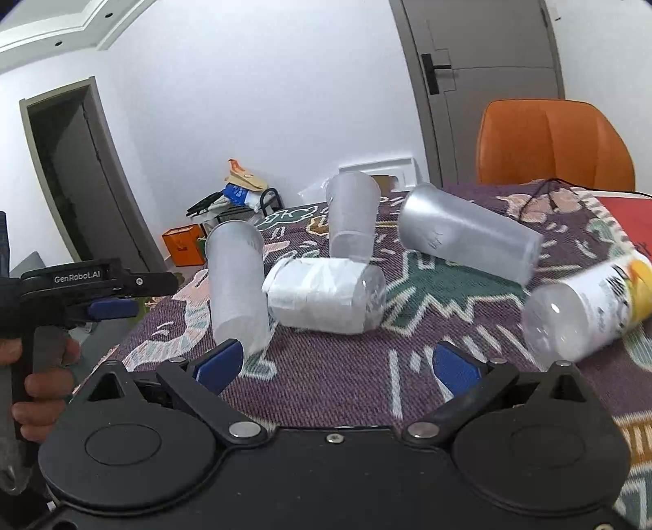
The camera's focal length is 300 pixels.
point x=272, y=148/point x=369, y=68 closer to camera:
Point x=369, y=68.
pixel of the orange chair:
x=554, y=143
